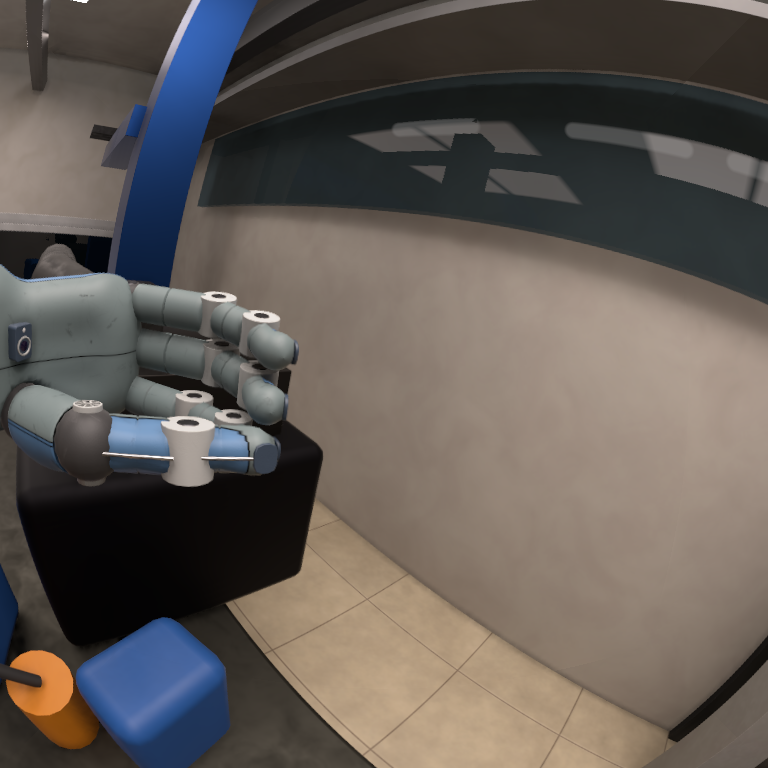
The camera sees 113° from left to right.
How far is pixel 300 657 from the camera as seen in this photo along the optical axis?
135.1cm

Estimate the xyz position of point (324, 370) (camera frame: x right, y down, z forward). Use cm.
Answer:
(-37.8, -8.6, 244.6)

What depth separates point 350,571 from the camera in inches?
77.77

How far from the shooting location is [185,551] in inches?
21.56

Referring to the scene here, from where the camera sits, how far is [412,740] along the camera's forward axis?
1051 mm

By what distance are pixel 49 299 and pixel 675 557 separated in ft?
6.062

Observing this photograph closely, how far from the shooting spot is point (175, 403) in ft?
0.777

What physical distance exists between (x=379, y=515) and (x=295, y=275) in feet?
5.599

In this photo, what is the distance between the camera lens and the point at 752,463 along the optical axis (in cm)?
95.5

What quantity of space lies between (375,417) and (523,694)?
5.497ft

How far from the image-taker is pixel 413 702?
4.057 feet

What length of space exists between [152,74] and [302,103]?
3011mm

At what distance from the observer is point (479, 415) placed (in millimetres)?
1750

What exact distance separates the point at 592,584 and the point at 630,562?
8.10 inches

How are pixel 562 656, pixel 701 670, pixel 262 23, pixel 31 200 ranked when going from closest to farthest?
pixel 701 670
pixel 562 656
pixel 262 23
pixel 31 200

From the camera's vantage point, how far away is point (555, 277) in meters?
1.474

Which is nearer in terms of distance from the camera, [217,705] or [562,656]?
[217,705]

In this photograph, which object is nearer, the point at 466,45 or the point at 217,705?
the point at 217,705

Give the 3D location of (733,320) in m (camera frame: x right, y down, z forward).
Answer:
(1.280, -0.233, 0.999)

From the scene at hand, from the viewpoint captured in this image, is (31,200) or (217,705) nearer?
(217,705)

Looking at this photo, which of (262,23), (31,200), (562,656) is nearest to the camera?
(562,656)

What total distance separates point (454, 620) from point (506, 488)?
31.43 inches

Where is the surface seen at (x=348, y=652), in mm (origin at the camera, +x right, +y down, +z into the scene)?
(-159, 1200, 1442)
